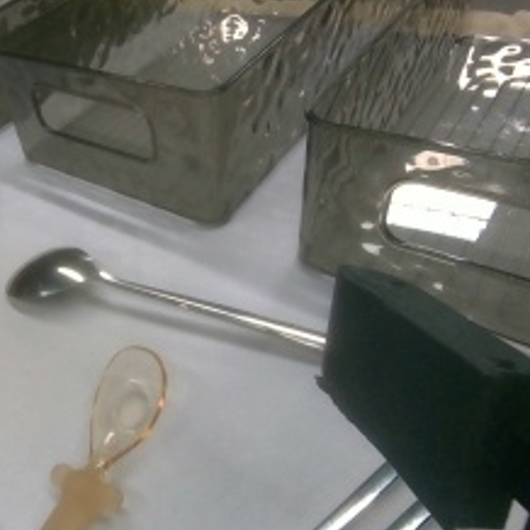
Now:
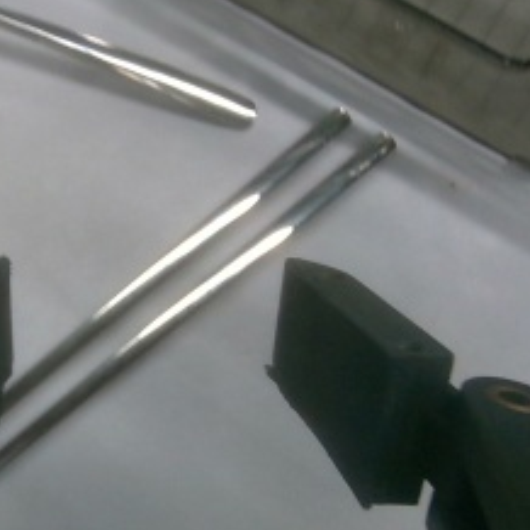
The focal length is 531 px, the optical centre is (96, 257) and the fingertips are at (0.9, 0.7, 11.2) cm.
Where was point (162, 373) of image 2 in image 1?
out of view
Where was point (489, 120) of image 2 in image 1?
out of view
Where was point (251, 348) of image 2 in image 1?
out of view
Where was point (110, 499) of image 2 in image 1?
out of view
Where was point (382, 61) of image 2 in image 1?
[522, 327]
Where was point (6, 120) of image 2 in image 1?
[203, 376]
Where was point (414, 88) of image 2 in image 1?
out of view
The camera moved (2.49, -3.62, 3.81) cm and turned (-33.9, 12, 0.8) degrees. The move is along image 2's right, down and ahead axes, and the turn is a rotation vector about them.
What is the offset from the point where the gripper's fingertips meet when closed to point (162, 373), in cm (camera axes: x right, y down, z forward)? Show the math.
Same point in image 1: out of view, so can't triangulate
Estimated depth ~ 15.2 cm
Right of the camera = (x - centre x) * depth / focal length = (162 - 96) * 15.2 / 531 = 1.9 cm
Down from the camera = (y - centre y) * depth / focal length = (373 - 257) * 15.2 / 531 = 3.3 cm
Offset = (right, down, depth) - fingertips = (1.9, 3.3, 15.2) - (0.9, 0.7, 11.2) = (1.0, 2.6, 4.0) cm
Between the fingers? no
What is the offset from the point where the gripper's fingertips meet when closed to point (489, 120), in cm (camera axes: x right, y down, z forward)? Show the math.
Same point in image 1: out of view, so can't triangulate
Estimated depth ~ 15.3 cm
Right of the camera ~ 11.5 cm
Down from the camera ~ -4.0 cm
Offset = (right, down, depth) - fingertips = (11.5, -4.0, 15.3) - (0.9, 0.7, 11.2) = (10.6, -4.7, 4.1) cm
Between the fingers? no
